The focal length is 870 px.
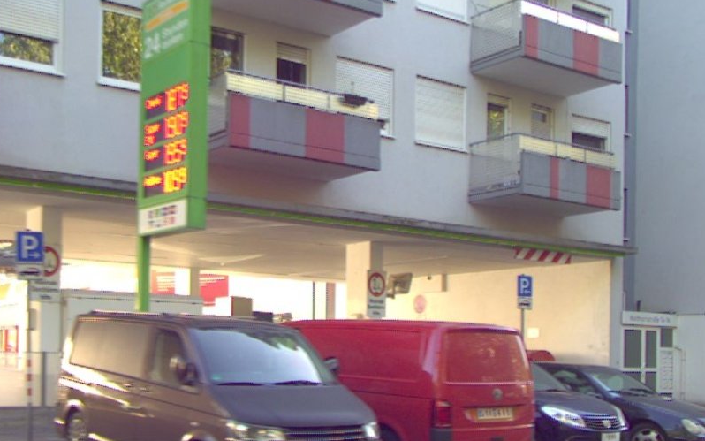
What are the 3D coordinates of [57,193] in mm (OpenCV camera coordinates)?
(-5042, -494, 14549)

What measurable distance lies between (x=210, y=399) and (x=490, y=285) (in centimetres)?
1960

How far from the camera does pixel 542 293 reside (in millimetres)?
25413

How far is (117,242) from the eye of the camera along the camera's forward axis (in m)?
21.3

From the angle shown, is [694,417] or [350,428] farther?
[694,417]

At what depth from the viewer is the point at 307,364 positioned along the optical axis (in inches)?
364

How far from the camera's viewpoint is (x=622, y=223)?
2709cm

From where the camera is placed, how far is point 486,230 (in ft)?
67.4

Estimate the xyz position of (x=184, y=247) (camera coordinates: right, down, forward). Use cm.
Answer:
(-440, 64, 2266)

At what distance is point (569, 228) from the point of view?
2327 centimetres

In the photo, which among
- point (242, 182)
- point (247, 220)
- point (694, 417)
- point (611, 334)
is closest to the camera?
point (694, 417)

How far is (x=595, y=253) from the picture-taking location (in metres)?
24.4

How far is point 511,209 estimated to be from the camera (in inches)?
862

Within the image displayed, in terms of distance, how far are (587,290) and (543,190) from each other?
17.0ft

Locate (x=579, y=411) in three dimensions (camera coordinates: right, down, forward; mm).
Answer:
(3084, 2563, 12660)

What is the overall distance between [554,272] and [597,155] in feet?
13.8

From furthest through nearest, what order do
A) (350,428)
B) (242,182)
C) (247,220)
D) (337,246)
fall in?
(337,246)
(247,220)
(242,182)
(350,428)

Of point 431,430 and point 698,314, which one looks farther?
point 698,314

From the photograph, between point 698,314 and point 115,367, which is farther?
point 698,314

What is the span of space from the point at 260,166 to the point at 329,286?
53.4 ft

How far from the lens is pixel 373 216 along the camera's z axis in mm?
18257

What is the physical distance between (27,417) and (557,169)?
12763mm

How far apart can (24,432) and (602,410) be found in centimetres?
827
